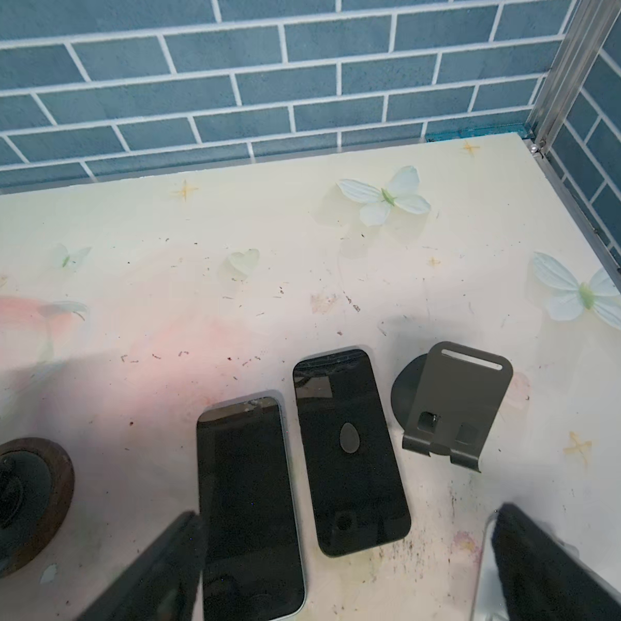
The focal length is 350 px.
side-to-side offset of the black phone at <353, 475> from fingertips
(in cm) 1.1 cm to the right
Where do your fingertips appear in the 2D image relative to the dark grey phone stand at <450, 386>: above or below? Below
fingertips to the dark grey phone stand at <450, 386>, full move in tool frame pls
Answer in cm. 8.0 cm to the right, then 6.4 cm down, then 14.5 cm forward
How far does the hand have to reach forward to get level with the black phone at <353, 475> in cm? Roughly 13.9 cm
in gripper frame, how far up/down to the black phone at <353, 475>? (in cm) 14.0 cm down
